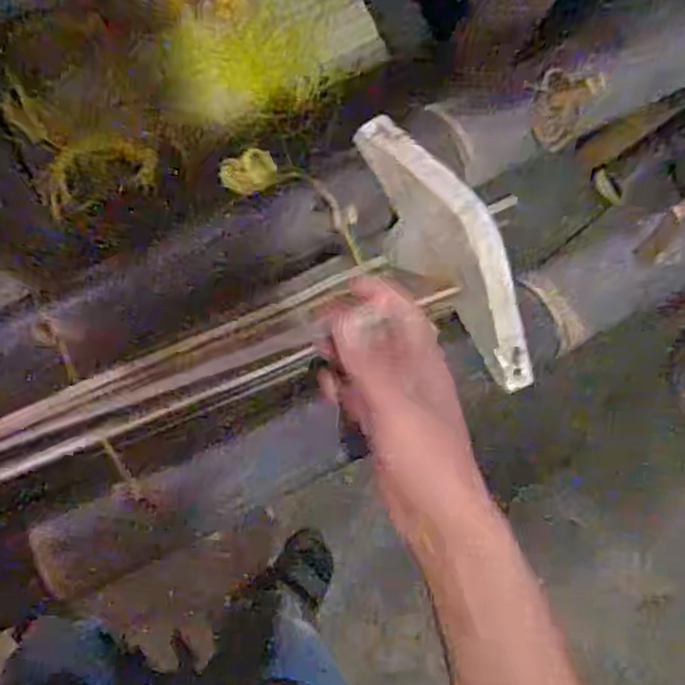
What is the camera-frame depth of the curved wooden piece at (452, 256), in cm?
45.5
